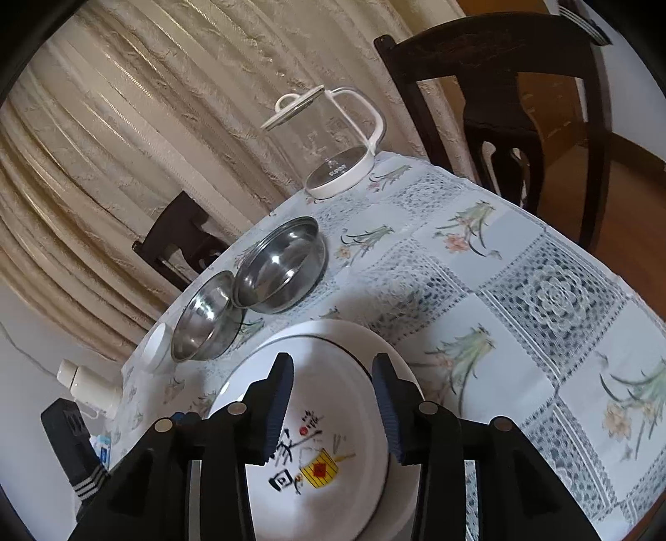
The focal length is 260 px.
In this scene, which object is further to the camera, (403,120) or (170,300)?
(170,300)

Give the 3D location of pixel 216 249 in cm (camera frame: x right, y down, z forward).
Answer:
(-42.0, -15.4, 83.1)

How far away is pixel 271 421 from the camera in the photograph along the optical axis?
7.6 centimetres

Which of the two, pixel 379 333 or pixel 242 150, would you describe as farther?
pixel 242 150

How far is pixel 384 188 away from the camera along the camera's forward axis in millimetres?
360

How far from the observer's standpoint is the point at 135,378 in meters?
0.553

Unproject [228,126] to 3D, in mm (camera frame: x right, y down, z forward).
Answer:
(-299, -469, 564)

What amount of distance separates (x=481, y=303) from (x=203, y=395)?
35.8 centimetres

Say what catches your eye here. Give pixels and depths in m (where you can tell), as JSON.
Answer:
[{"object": "white bottle", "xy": [83, 385]}, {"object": "painted plate", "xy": [325, 450], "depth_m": 0.156}]

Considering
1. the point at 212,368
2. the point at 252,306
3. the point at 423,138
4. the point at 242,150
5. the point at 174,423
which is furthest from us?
the point at 242,150

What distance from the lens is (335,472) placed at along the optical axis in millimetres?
141

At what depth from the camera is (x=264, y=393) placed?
87 mm

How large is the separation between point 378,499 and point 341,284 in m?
0.221

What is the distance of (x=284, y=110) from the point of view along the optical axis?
326 millimetres

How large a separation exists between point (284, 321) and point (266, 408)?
23.0cm

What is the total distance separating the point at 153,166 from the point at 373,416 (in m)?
0.933

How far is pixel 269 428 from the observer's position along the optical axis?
72 mm

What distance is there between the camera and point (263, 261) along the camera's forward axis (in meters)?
0.358
